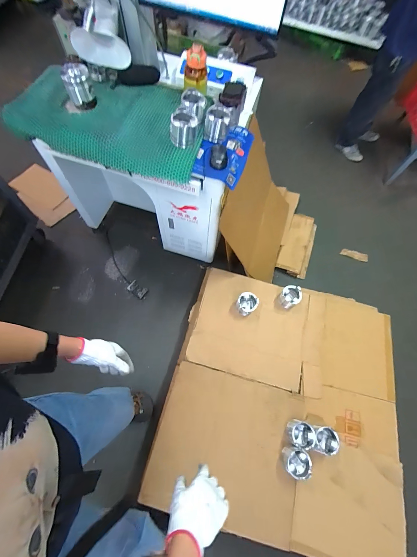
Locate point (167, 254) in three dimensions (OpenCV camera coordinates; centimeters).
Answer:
(-25.4, -15.9, 158.0)

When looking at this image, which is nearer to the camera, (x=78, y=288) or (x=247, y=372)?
(x=247, y=372)

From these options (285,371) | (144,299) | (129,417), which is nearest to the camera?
(129,417)

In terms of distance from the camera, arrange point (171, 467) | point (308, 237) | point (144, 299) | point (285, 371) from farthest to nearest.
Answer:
point (308, 237), point (144, 299), point (285, 371), point (171, 467)

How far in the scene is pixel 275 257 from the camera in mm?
1577

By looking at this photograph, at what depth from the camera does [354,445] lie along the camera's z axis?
42.36 inches

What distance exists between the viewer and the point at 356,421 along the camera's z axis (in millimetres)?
1108

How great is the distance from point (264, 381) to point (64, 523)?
894 millimetres

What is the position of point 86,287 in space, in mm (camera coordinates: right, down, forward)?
(-716, 48, 1494)

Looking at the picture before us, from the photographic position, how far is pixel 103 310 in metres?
1.47

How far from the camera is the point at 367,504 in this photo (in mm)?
999

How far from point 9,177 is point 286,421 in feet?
6.46

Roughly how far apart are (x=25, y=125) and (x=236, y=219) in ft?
3.00

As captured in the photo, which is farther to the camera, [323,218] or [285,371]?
[323,218]

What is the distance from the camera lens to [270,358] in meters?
1.18

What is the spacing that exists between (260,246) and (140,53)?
3.583ft

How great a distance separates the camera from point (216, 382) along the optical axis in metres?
1.14

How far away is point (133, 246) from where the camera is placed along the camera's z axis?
161.6 centimetres

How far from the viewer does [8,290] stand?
1.44 metres

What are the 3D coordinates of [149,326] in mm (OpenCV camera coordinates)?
(-332, 265, 1433)

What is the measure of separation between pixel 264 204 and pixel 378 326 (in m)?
0.92

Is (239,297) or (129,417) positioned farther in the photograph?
(239,297)

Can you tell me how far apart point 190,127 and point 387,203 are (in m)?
1.92
